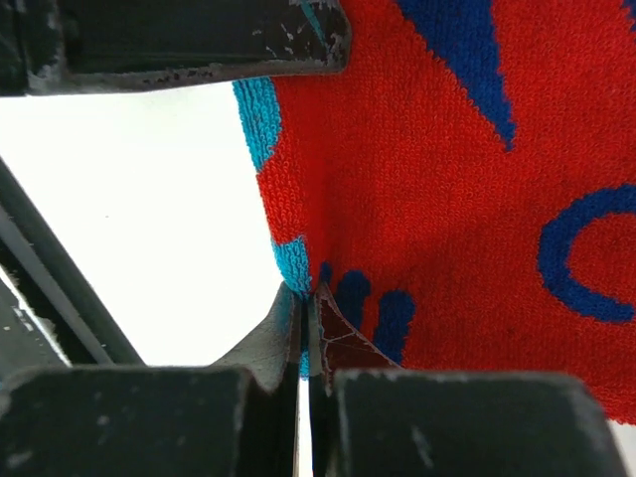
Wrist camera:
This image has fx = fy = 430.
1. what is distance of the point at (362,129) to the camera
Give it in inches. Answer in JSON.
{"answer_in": 5.1}
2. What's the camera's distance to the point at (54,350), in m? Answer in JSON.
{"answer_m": 0.216}
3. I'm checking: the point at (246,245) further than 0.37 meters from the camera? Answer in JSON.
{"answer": false}
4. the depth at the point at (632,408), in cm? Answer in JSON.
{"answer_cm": 12.6}
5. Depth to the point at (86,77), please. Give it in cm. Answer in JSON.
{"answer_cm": 6.8}
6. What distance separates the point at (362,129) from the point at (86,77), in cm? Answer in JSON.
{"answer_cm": 8.0}
